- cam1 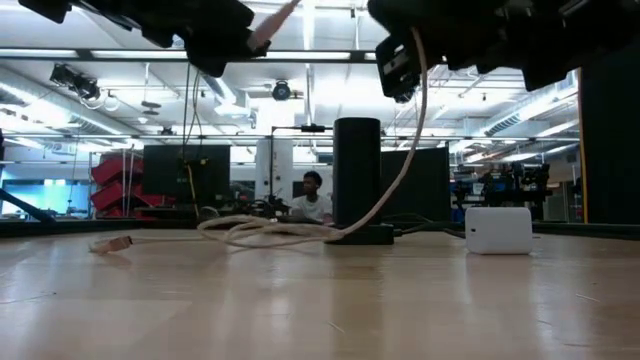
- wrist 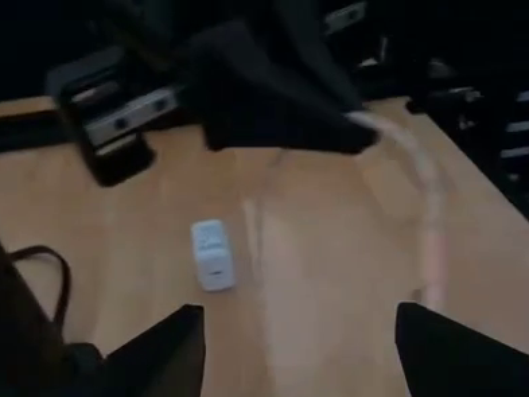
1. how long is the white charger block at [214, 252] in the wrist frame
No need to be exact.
6 cm
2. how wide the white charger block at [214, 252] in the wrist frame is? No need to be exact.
3 cm
